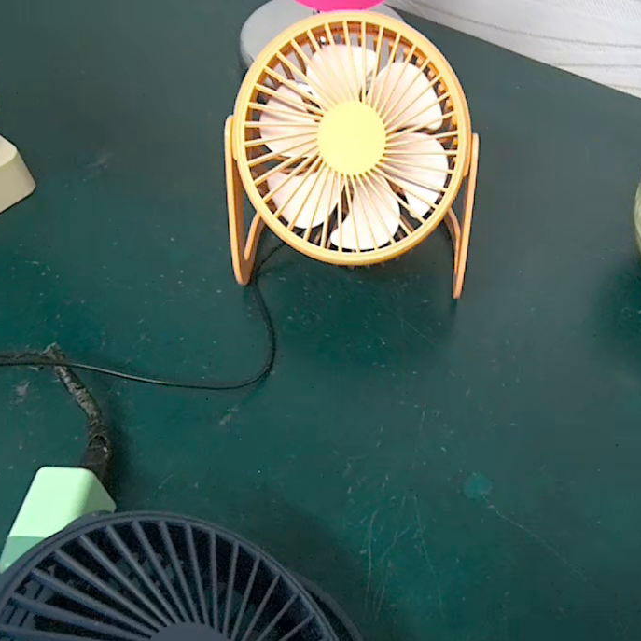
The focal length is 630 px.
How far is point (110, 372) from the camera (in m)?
0.365
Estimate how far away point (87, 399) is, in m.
0.342
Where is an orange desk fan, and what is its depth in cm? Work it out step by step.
Location: (354, 146)
Opposite edges: (224, 142), (477, 158)
Apparent span = √((477 − 224)² + (158 − 142)²) = 254 px
True span ≈ 14.2 cm
Distance from the camera = focal length × true span ÷ apparent span = 630 × 14.2 ÷ 254 = 35.2 cm
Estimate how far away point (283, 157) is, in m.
0.358
